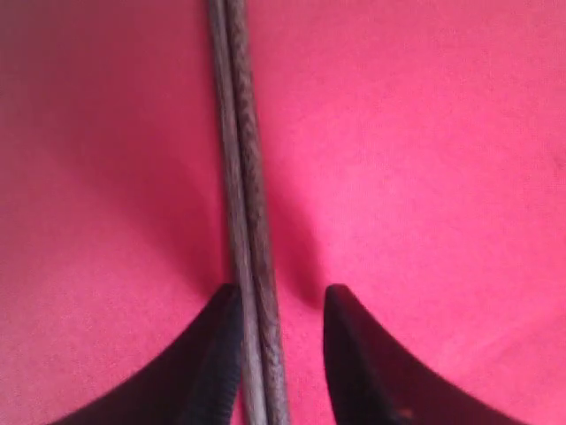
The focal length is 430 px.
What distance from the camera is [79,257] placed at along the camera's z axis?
13.0 centimetres

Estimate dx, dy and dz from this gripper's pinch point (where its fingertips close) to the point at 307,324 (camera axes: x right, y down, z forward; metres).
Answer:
(0.008, 0.007, 0.013)

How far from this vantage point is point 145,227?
13.1 centimetres

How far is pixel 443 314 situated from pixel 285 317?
0.156 ft

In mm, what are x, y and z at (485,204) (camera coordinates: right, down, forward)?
(60, 3, 130)

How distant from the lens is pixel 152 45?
12.6 centimetres

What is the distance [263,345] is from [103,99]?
0.280ft

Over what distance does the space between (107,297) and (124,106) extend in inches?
2.23

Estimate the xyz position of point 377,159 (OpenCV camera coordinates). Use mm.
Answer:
(28, -11, 130)

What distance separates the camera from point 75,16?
0.12m

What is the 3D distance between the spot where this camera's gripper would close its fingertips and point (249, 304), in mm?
12

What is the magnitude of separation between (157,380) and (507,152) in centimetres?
11.2

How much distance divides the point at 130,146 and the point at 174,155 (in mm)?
13

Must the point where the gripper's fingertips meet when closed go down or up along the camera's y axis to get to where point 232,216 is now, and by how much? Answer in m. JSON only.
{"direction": "up", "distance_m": 0.026}

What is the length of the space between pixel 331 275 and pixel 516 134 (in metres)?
0.07

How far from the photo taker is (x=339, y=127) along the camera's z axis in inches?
5.07

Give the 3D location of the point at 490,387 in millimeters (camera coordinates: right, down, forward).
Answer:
(63, 58, 133)

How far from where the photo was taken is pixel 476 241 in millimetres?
131

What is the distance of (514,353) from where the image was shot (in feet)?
0.43

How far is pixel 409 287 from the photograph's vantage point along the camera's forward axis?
0.13 m

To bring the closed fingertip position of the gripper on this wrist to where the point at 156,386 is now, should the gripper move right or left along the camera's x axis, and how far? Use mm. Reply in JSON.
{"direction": "left", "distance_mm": 20}

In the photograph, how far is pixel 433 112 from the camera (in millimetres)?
128
